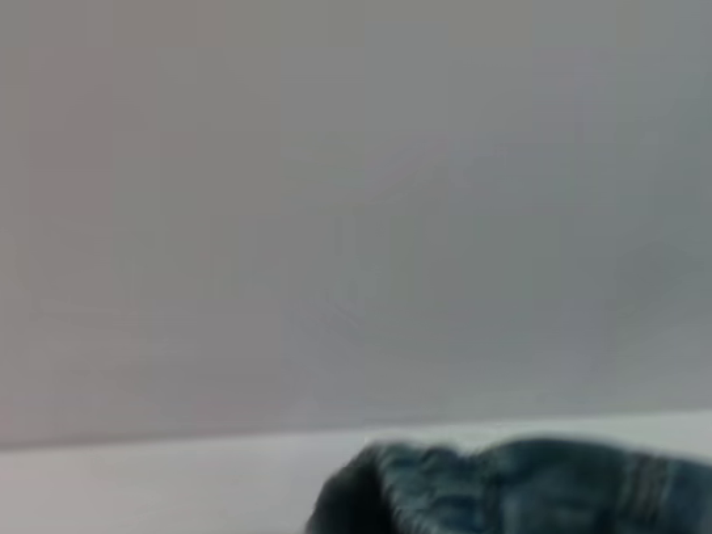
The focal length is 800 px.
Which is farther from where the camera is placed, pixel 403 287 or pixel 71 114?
pixel 403 287

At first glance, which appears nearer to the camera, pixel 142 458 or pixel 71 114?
pixel 71 114

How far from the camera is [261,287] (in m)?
0.334

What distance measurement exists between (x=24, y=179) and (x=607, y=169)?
233mm

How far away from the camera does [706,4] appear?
311 mm

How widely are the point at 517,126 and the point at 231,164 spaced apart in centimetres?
11.5

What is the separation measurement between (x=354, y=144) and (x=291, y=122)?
0.027 metres

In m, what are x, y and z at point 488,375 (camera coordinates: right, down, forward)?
(0.066, 0.054, 0.397)

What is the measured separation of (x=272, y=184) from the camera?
308mm

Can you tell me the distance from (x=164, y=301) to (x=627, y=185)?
8.05 inches

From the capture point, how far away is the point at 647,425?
1.403 ft

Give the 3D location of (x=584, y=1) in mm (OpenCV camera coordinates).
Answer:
(84, -98, 299)

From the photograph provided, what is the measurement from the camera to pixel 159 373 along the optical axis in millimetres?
344

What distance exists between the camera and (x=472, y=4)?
0.949 ft

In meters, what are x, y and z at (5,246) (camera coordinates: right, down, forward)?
(-0.128, -0.008, 0.295)

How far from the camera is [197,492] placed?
33.8 centimetres

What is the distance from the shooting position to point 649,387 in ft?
1.411

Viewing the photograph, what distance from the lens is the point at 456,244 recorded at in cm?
34.7

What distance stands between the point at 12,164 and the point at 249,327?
0.115 meters

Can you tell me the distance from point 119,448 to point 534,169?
21.6 cm

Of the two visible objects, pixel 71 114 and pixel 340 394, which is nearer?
pixel 71 114
